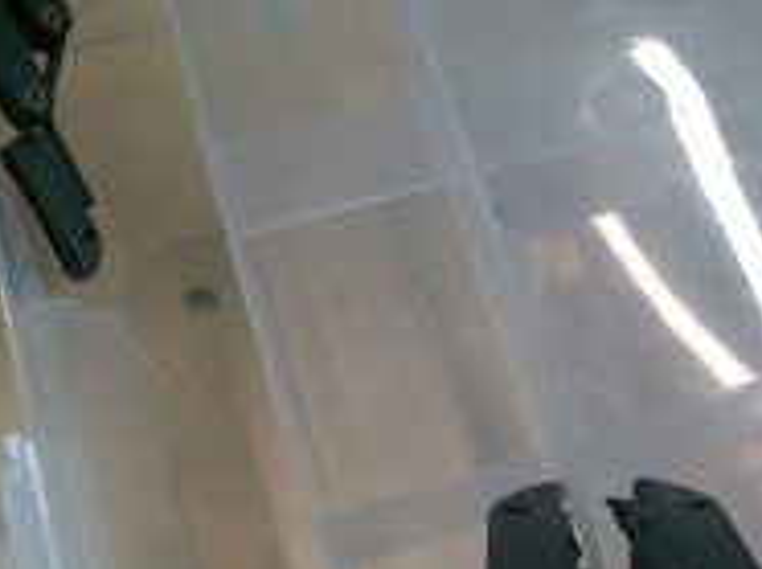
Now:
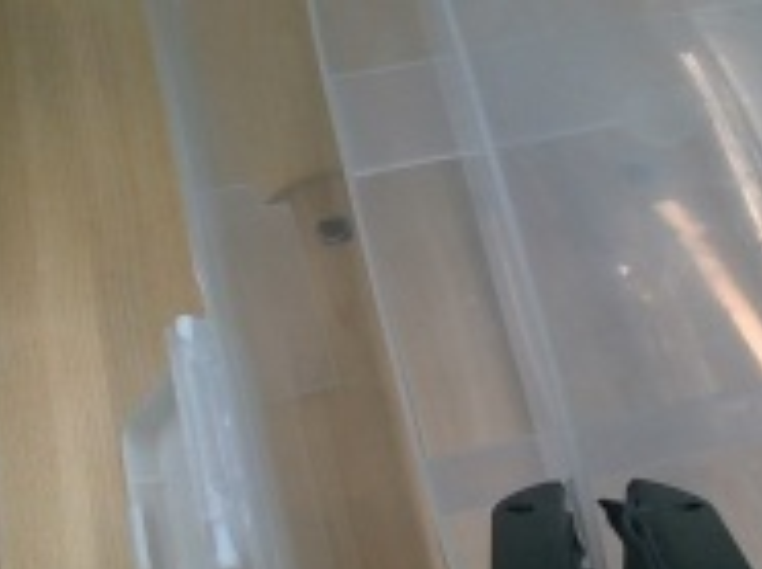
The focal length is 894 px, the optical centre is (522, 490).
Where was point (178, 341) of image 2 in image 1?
[6, 459]
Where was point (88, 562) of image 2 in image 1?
out of view
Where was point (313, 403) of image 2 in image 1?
[186, 472]
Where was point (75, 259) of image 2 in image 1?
out of view
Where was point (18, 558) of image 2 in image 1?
out of view
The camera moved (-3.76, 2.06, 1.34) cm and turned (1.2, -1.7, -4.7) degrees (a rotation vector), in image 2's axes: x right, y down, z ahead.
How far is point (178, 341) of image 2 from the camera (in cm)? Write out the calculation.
Match in image 1: (6, 459)
Lens distortion: small
Corrected for the turn = (6, 459) rotated by (-1.2, 1.7, 4.7) degrees = (45, 438)
Disparity in x = 45 - 178 = -133 px
Pixels from centre = 45 - 522 = -477 px
Depth = (focal length * move right - pixels from centre * move ahead) / disparity = (894 * (-3.76) - (-477) * 1.34) / (-133) = (-3361.44 - (-639.18)) / (-133) = -2722.26 / (-133) = 20.5 cm
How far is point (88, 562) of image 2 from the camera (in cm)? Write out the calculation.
Match in image 1: out of view, so can't triangulate
Estimated depth: about 27.8 cm
